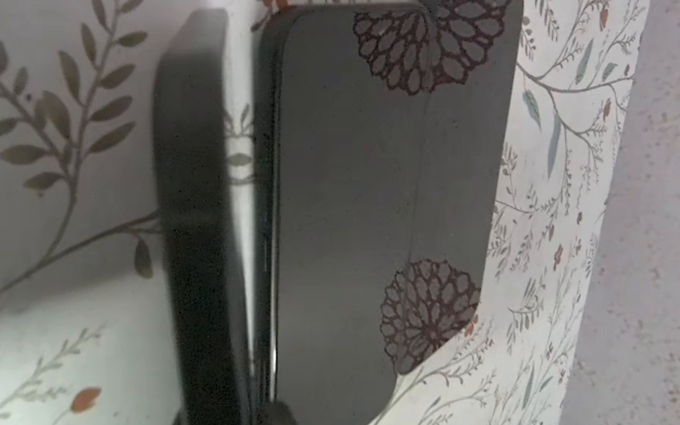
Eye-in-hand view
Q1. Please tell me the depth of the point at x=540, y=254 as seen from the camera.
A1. 35.9 centimetres

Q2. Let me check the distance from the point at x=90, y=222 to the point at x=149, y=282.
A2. 2.3 centimetres

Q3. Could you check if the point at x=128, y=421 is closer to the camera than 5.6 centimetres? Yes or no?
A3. no

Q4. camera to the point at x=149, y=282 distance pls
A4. 11.8 centimetres

